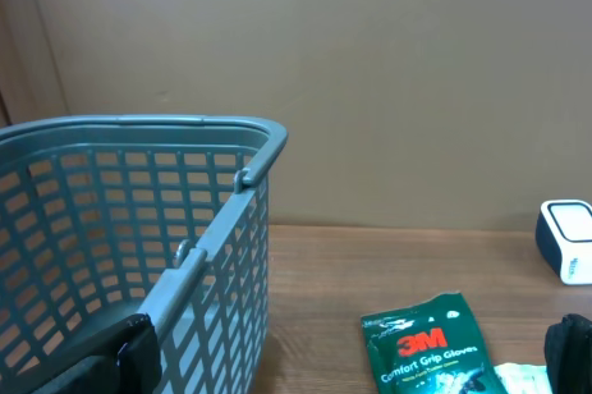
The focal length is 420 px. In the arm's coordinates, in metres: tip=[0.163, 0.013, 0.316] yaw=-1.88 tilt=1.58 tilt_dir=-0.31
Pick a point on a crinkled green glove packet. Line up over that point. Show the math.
Crinkled green glove packet: pixel (432, 371)
Spot straight below the gripper: below the picture
Error right in the picture ~ 0.082 m
Error up in the picture ~ 0.248 m
Picture right, in the arm's axes = (cos(yaw), sin(yaw)) = (cos(-1.88), sin(-1.88)) = (-0.304, -0.953)
Picture up, in the arm's axes = (-sin(yaw), cos(yaw)) = (0.953, -0.304)
Move = error right * picture right + error up * picture up = 0.082 * (-0.304, -0.953) + 0.248 * (0.953, -0.304) = (0.211, -0.154) m
New position = tip + move = (0.163, 0.013) + (0.211, -0.154) = (0.374, -0.141) m
Distance to move = sqrt(0.211**2 + (-0.154)**2) = 0.261 m
Already lined up (within 0.02 m)? 0.261 >= 0.02, so no
